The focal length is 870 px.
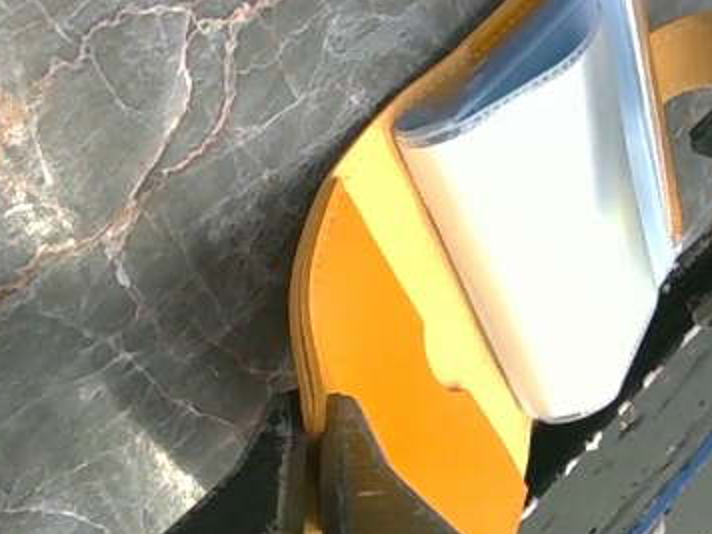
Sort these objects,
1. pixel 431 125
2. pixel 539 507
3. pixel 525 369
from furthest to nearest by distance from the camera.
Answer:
pixel 539 507, pixel 525 369, pixel 431 125

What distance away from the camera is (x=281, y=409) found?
0.429 ft

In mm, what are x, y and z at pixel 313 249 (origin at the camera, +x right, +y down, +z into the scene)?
(-8, -3, 160)

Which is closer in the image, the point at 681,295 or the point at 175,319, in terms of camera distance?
the point at 175,319

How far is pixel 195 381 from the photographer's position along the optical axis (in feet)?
0.522

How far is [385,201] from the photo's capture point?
17.7cm

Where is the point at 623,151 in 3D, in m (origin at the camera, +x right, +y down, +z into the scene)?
(0.062, -0.027, 0.204)

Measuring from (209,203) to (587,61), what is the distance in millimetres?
86

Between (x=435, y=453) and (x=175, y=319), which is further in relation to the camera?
(x=435, y=453)

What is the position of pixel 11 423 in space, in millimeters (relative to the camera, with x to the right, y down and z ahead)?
(-55, 25, 136)

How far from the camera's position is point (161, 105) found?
0.459 feet

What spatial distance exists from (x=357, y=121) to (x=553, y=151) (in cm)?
4.3

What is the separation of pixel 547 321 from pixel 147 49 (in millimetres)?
112

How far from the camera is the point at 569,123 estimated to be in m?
0.183

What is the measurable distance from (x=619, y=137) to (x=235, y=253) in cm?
9.6

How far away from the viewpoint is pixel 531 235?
18.9 centimetres

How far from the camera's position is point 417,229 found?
185 mm

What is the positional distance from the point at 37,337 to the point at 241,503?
58 mm

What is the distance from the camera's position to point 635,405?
283 mm

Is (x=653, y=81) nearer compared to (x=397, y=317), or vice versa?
(x=397, y=317)

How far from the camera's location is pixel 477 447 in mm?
203

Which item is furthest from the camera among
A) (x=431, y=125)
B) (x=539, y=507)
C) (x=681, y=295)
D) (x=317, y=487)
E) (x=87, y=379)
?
(x=681, y=295)
